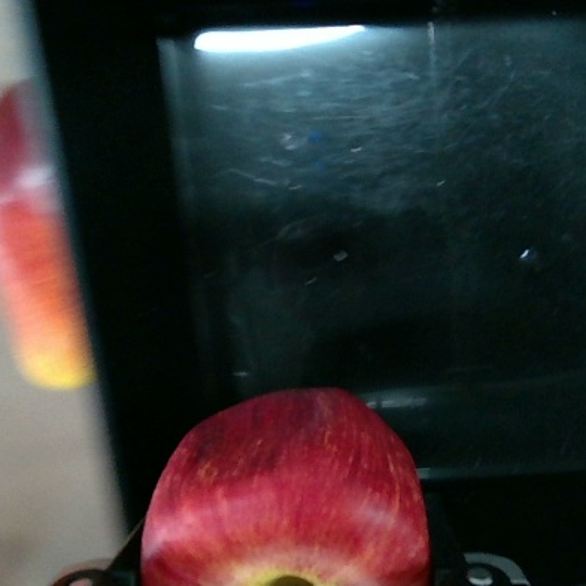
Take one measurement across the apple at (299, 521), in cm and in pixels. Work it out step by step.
Physical size ≈ 5.8 cm
Opposite edges: (146, 521), (427, 521)
Size in the image = 427 - 146 = 281 px
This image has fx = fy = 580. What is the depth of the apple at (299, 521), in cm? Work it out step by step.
Distance from the camera = focal length × physical size / size in the image = 580 × 5.8 / 281 = 12.0 cm
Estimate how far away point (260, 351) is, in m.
0.27
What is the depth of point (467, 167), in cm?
24.7
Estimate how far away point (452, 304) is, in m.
0.27
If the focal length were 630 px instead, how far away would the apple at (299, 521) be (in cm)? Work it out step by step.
Distance from the camera = focal length × physical size / size in the image = 630 × 5.8 / 281 = 13.0 cm
